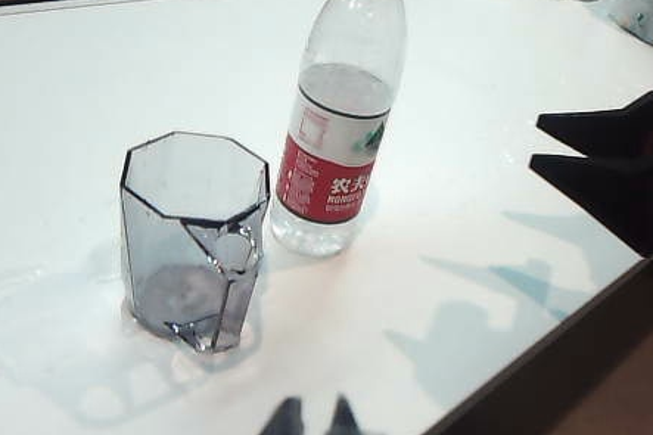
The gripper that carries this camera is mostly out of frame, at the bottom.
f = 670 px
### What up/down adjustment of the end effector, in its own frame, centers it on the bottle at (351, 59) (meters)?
0.063 metres down

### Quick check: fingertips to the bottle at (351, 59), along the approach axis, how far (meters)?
0.312 metres

